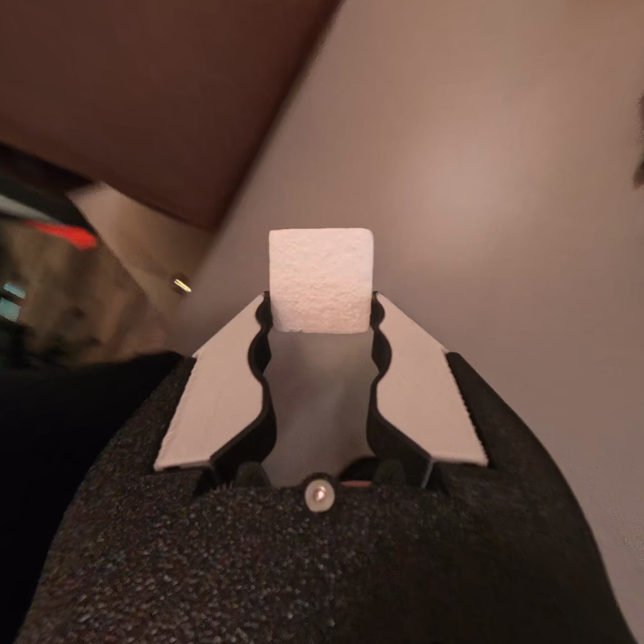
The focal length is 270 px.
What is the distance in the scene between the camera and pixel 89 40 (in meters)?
0.216

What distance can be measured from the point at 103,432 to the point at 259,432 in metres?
0.260

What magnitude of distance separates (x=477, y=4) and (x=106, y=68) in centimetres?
32.5

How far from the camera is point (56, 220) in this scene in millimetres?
132

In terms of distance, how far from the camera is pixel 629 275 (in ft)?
0.580

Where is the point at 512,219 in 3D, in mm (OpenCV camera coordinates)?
(148, -80, 210)

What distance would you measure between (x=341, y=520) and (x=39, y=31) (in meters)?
0.359

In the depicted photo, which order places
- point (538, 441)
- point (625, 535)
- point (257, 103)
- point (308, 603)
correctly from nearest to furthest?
1. point (308, 603)
2. point (538, 441)
3. point (625, 535)
4. point (257, 103)

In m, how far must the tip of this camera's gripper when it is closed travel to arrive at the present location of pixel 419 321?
0.120

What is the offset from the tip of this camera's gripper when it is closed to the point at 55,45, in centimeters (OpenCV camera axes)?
(-20.3, -19.8, 5.4)

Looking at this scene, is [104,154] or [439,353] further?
[104,154]

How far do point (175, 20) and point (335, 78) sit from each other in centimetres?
15.6

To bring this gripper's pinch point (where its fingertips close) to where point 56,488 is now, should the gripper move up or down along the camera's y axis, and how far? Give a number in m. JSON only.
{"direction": "down", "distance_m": 0.140}

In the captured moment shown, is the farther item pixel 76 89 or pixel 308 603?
pixel 76 89

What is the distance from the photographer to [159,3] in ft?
0.750

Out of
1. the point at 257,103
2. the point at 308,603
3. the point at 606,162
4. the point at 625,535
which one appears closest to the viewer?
the point at 308,603

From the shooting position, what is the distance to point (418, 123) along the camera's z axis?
0.251 meters

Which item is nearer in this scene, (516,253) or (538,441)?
(538,441)

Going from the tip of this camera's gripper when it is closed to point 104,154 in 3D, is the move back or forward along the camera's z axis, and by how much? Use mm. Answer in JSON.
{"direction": "forward", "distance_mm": 110}

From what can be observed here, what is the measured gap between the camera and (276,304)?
0.132m

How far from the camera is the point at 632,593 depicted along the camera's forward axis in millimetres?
162

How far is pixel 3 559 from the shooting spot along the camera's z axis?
0.557ft

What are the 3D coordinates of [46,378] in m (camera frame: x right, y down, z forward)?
(-0.256, 0.053, 0.251)

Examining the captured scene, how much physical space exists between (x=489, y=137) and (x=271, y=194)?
0.735 ft

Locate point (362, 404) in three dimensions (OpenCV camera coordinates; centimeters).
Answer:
(3.7, 7.7, 25.2)

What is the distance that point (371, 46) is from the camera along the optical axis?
0.280 m

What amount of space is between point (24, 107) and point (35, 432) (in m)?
0.259
